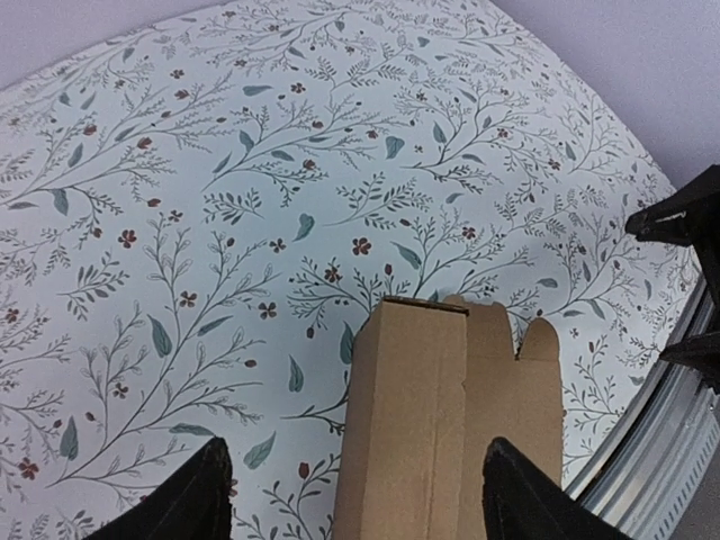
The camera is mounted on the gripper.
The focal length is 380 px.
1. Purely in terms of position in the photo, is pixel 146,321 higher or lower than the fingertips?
higher
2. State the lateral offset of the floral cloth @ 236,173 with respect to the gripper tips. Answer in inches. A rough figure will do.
left by 4 inches
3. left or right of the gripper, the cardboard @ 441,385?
right
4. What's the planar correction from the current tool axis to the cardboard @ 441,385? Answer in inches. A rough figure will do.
right by 2 inches and down by 2 inches
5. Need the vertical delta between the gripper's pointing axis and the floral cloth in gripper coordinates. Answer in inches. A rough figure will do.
up by 1 inch
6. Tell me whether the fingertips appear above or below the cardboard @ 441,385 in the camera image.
below
